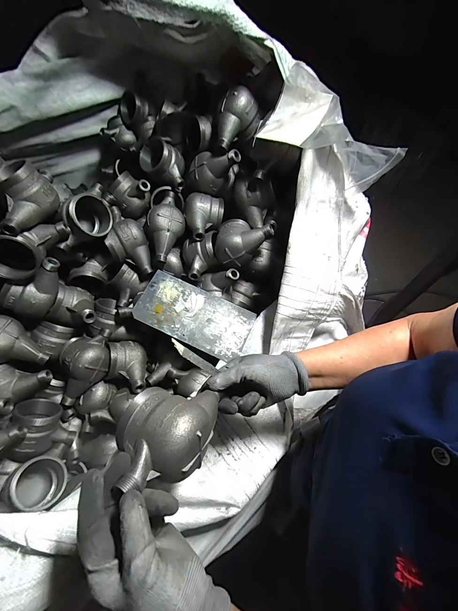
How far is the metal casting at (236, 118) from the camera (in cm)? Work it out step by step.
Edges: (242, 85), (227, 151)
True size ≈ 14.0 cm
Size in pixels = √((242 - 227)² + (151 - 85)²) = 68 px
Focal length ≈ 280 px
Depth = focal length · true size / size in pixels = 280 · 14.0 / 68 = 57.6 cm
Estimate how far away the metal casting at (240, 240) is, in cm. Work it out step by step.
Edges: (216, 237), (272, 236)
True size ≈ 12.1 cm
Size in pixels = √((272 - 216)² + (237 - 236)²) = 56 px
Depth = focal length · true size / size in pixels = 280 · 12.1 / 56 = 60.5 cm
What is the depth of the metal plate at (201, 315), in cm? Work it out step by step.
Edges: (142, 292), (246, 341)
True size ≈ 24.2 cm
Size in pixels = √((246 - 142)² + (341 - 292)²) = 115 px
Depth = focal length · true size / size in pixels = 280 · 24.2 / 115 = 58.9 cm
